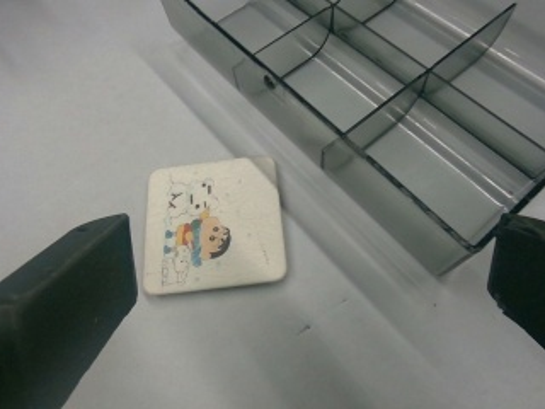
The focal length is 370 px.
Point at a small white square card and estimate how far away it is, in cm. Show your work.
Location: (215, 237)
Edges: (146, 232), (280, 218)
Size in the image = sqrt((280 - 146)^2 + (232 - 218)^2) = 135 px
Real size: about 5.7 cm
Depth = focal length * real size / size in the image = 370 * 5.7 / 135 = 15.6 cm
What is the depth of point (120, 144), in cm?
18.4
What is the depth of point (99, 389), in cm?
13.7
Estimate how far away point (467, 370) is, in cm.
13.0
